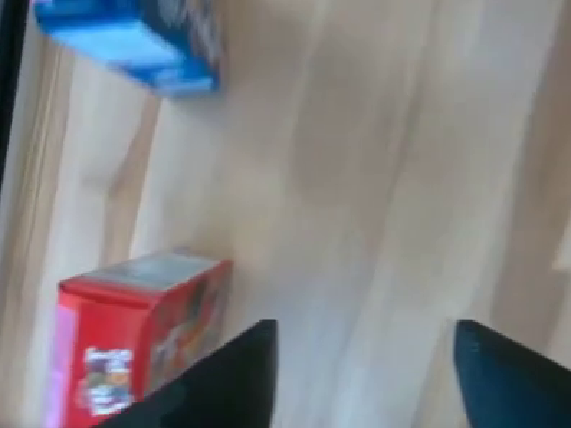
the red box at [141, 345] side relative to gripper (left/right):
Left.
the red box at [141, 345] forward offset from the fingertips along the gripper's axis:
6.6 cm.
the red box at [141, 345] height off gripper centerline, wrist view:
Down 3.9 cm.
